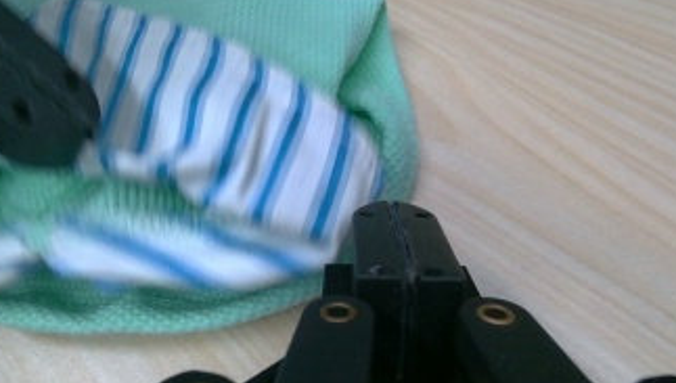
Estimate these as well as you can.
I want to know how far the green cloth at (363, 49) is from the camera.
17.0 centimeters
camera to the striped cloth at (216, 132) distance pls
13.0 centimeters
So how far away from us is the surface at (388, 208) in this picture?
9.7 centimeters
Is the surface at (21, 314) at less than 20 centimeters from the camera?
yes
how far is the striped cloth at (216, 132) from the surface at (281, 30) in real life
5.6 centimeters
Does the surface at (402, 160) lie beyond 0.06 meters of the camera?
yes
